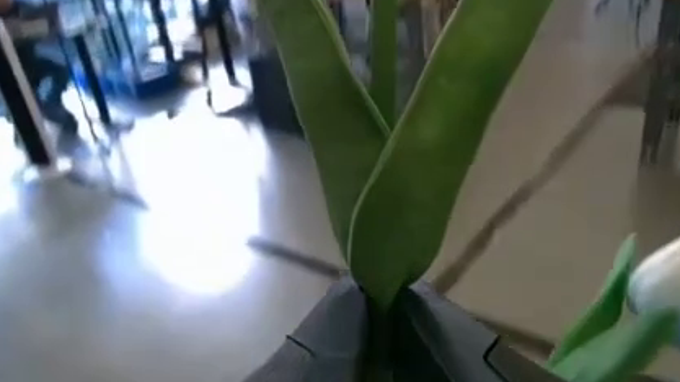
Query: Please report the distance between the lens and the spot at [80, 358].
[A] 0.83 metres
[B] 1.73 metres
[C] 3.61 metres
Result: [B]
Query: Can you tell how far the spot at [602, 53] is from the camera?
[A] 3.76 metres
[B] 5.63 metres
Result: [A]
Query: The spot at [69, 95] is how far from the camera?
[A] 3.72 metres
[B] 7.33 metres
[C] 0.96 metres
[D] 1.89 metres
Result: [A]
Query: I want to know how far the spot at [419, 139] is from the spot at [602, 53].
[A] 4.22 metres
[B] 8.35 metres
Result: [A]
Query: is the spot at [70, 111] nearer to camera compared to the spot at [419, 139]
[A] Yes
[B] No
Result: [B]
Query: What's the camera depth reading for the spot at [490, 276]?
[A] 1.12 metres
[B] 1.86 metres
Result: [B]
